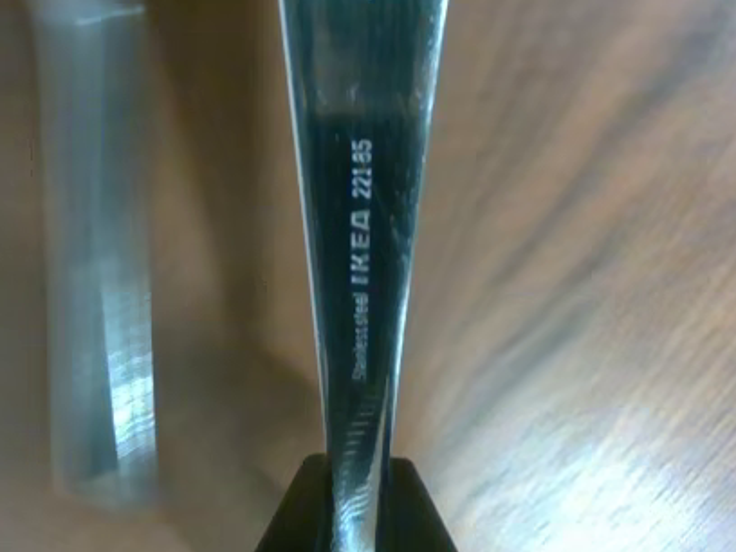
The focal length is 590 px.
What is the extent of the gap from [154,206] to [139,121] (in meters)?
0.015

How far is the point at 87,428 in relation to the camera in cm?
13.6

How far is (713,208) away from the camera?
91 mm

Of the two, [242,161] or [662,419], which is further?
[662,419]

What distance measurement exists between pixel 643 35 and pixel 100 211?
0.091m

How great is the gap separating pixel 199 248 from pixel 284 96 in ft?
0.108

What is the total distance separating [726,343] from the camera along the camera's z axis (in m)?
0.105

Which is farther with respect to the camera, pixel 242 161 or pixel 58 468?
pixel 58 468

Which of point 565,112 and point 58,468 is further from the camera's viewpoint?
point 58,468

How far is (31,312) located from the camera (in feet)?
0.387

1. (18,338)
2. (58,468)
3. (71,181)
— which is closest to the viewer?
(71,181)

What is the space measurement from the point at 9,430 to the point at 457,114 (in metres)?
0.128

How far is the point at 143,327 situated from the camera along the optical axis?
11.7 cm

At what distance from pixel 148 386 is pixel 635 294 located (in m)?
0.099

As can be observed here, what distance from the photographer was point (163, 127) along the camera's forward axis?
0.093 meters

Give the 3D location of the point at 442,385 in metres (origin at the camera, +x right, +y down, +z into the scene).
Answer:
(0.015, 0.022, 0.117)

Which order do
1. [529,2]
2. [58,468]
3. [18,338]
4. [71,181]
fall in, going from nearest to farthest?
[529,2]
[71,181]
[18,338]
[58,468]

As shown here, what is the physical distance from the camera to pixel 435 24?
0.080 meters

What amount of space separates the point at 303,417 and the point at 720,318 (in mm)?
82

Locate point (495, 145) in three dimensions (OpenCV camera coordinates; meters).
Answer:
(0.019, -0.020, 0.089)

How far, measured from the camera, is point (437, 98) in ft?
0.283

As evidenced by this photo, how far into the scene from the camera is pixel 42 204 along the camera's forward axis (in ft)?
0.340

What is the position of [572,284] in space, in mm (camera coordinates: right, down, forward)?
(35, 1, 101)
